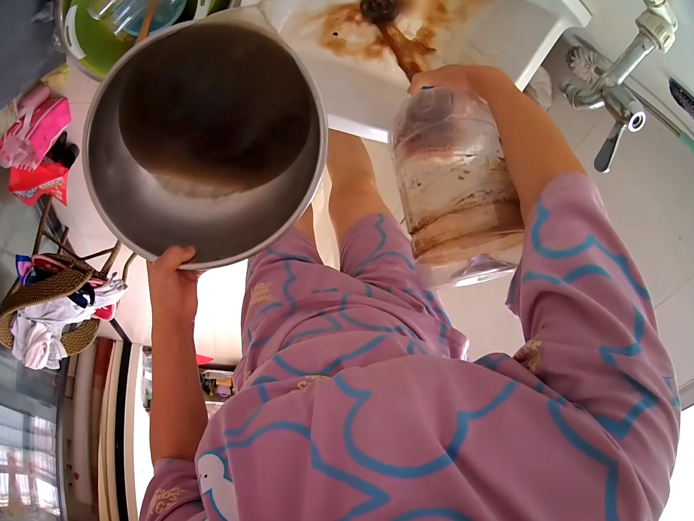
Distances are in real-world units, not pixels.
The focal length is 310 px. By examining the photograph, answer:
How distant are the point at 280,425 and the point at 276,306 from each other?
285mm

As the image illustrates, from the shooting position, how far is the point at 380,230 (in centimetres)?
56.0

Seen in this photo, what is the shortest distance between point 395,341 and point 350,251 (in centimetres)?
28.4

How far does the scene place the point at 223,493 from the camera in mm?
144

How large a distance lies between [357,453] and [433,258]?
0.353 meters

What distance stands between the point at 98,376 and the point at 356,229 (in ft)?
9.358

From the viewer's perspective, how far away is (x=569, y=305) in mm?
167

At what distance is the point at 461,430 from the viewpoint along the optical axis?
151 millimetres

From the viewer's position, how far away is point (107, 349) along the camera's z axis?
7.019ft

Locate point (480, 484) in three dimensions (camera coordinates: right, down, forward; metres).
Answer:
(0.071, 0.118, 0.118)

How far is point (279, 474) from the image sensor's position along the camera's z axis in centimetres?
15.1

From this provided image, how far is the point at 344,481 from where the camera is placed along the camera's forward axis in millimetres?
141

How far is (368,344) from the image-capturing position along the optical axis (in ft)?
0.955

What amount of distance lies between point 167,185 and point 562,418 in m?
0.477

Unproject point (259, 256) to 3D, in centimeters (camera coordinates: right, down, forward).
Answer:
(-16.0, -0.7, 54.6)

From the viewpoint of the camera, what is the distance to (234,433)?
7.41 inches

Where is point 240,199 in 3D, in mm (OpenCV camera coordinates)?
(-144, -83, 392)
